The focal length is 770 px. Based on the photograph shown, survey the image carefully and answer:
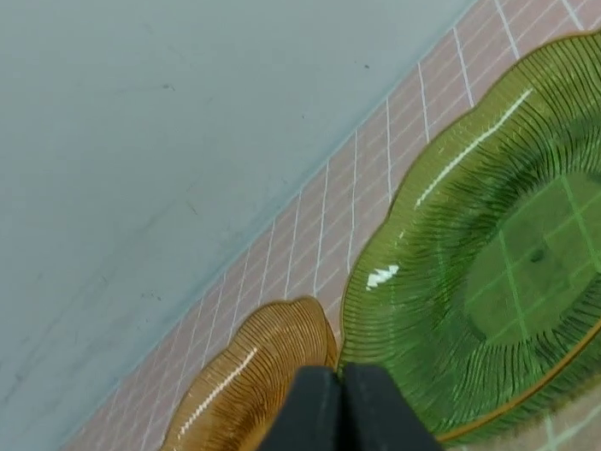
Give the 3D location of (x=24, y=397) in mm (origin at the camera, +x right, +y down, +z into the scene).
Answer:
(-380, 237, 1082)

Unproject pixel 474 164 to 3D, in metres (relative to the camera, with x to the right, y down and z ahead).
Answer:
(0.112, -0.039, 0.500)

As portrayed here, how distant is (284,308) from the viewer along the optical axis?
0.58 metres

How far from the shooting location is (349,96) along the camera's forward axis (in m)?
0.81

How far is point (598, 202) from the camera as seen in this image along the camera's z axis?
1.306ft

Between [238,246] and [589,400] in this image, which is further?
[238,246]

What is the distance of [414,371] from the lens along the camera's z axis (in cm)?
44.2

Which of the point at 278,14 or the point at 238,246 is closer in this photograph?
the point at 278,14

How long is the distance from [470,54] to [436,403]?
359 millimetres

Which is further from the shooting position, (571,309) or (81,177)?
(81,177)

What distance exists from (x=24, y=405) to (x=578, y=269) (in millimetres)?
909

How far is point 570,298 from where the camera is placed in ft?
1.23

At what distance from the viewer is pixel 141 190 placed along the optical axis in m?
0.90

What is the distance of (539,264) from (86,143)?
590 mm

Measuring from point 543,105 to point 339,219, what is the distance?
0.880 ft

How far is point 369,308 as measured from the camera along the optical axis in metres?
0.49

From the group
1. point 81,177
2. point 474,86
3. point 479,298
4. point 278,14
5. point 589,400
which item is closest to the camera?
point 589,400

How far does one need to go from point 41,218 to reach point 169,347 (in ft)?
0.70

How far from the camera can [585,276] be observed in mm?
375

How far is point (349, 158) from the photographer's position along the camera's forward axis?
782 millimetres

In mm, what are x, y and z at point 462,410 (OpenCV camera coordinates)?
(82, 93, 391)

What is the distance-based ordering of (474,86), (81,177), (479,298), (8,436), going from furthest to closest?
(8,436) → (81,177) → (474,86) → (479,298)

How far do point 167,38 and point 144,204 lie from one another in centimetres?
20.8
